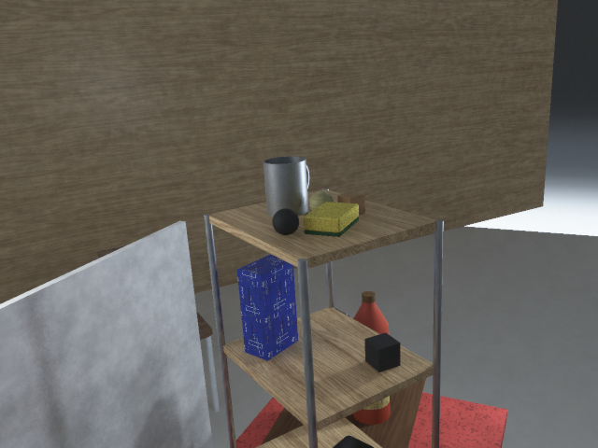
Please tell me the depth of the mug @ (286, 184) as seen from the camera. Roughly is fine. around 977 millimetres
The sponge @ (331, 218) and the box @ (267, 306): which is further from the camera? the box
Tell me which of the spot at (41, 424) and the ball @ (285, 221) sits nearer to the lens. the ball @ (285, 221)
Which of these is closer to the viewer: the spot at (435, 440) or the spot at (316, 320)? the spot at (435, 440)
